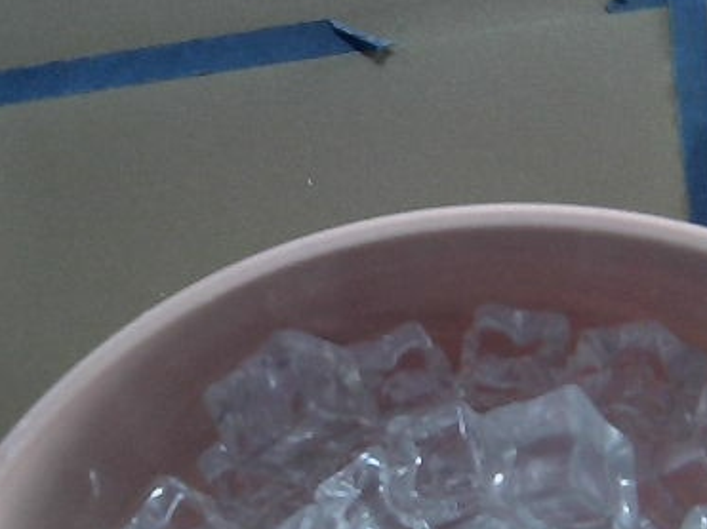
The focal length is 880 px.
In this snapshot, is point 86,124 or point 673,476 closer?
point 673,476

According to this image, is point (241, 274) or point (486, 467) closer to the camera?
point (241, 274)

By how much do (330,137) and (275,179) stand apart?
18mm

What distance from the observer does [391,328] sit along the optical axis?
0.584 feet

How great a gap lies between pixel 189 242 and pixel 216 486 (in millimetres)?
80

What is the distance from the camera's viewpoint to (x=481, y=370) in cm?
17.6

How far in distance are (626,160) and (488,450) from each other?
99 mm

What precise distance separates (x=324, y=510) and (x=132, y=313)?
0.095 meters

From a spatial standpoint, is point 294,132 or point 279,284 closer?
point 279,284

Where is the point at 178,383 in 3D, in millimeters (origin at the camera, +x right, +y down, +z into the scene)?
(-33, 23, 164)

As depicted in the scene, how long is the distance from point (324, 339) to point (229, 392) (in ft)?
0.072

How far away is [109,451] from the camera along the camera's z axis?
6.51 inches

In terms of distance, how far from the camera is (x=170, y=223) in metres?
0.240

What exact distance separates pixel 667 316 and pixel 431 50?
109 mm

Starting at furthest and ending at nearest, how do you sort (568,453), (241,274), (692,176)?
1. (692,176)
2. (568,453)
3. (241,274)

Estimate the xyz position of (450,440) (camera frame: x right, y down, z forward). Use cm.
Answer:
(1.9, 3.4, 17.0)

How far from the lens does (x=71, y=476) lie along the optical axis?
160mm

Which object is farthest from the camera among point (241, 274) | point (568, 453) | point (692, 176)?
point (692, 176)

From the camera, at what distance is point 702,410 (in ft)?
0.547

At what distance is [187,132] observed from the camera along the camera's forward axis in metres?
0.242

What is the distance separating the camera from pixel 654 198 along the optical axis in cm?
23.0

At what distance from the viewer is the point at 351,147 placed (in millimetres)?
238

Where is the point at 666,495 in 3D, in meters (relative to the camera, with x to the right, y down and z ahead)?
(0.059, 0.044, 0.166)
